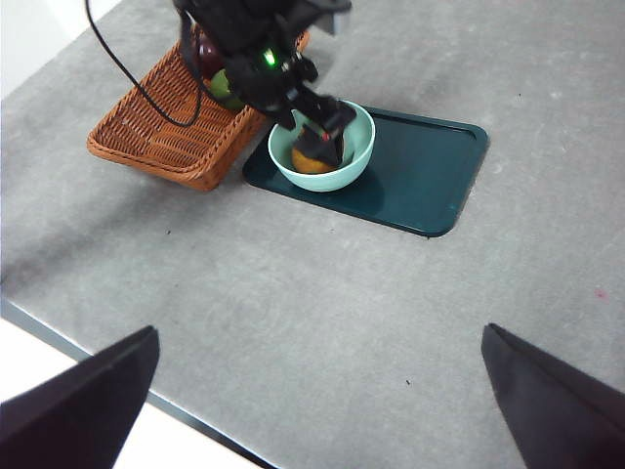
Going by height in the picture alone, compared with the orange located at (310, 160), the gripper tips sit lower.
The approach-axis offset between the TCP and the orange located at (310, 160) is 15.0 inches.
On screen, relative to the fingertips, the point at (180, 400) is lower.
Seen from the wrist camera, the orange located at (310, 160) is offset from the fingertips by 0.5 inches to the left.
